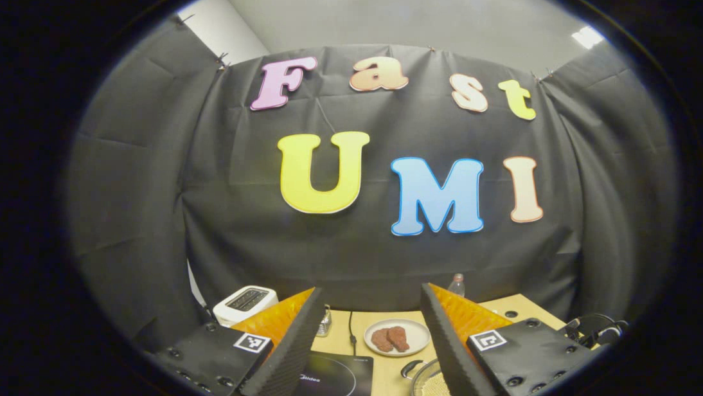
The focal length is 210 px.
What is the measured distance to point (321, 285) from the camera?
712 millimetres

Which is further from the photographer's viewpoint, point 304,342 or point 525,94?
point 525,94

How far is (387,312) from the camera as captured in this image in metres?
0.69

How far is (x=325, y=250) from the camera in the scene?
71.2 cm

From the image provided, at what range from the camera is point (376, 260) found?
69.9cm

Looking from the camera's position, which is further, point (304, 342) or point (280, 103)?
point (280, 103)

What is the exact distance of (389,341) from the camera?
487mm

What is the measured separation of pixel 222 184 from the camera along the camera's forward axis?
0.74 meters

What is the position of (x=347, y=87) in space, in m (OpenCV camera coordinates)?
(-0.027, -0.539, 0.787)

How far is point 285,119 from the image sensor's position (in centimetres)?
77.2

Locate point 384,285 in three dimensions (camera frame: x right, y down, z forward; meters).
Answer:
(0.115, 0.360, 0.694)

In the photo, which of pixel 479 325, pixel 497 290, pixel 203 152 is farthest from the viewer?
pixel 203 152

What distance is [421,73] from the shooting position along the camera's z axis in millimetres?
777

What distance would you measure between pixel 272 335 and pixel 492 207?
834 mm

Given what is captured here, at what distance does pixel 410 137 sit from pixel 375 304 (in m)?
0.73

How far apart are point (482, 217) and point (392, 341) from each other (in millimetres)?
585

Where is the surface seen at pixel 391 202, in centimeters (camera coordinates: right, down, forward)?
(13.7, 1.6, 71.1)

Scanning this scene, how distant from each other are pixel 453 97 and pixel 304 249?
94.0 cm

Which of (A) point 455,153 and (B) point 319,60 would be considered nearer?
(A) point 455,153

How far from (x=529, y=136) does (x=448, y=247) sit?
744 mm

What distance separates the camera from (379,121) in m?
0.75

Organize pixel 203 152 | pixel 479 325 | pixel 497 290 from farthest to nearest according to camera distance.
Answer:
pixel 203 152, pixel 497 290, pixel 479 325

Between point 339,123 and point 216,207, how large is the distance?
625mm
